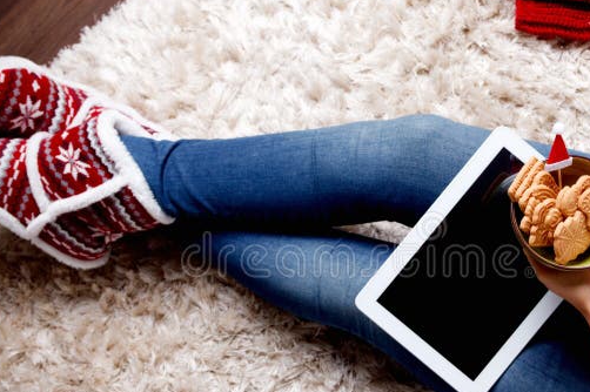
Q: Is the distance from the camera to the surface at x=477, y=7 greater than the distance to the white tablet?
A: yes
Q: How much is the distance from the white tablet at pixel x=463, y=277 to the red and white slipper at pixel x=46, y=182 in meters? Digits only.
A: 0.452
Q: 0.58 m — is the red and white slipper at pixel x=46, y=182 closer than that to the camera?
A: no
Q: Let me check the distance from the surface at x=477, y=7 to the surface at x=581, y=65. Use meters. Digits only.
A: 0.146
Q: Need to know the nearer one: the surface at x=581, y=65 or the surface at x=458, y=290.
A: surface at x=458, y=290
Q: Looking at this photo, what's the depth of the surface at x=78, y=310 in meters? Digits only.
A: 0.814
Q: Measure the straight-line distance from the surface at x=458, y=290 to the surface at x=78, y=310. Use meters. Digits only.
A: 0.465
